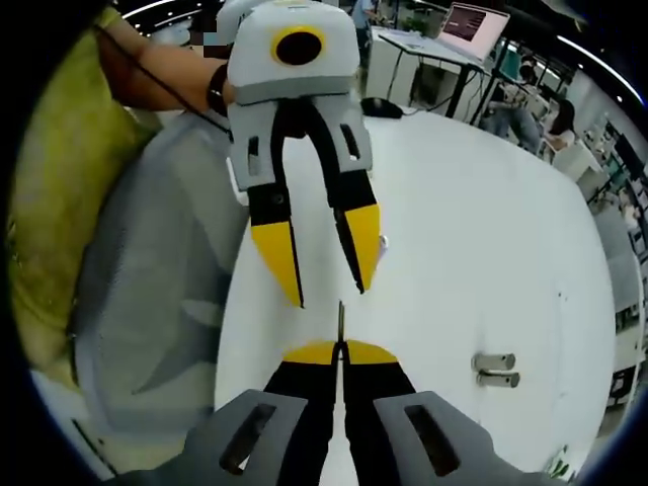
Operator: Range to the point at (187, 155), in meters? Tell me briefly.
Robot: About 0.205 metres from the camera.
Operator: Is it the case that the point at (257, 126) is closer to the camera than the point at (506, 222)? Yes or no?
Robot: Yes.
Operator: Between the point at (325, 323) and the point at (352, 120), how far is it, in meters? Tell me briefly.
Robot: roughly 0.199 metres
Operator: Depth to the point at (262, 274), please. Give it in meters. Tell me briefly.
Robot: The camera is 0.251 metres from the point at (262, 274).
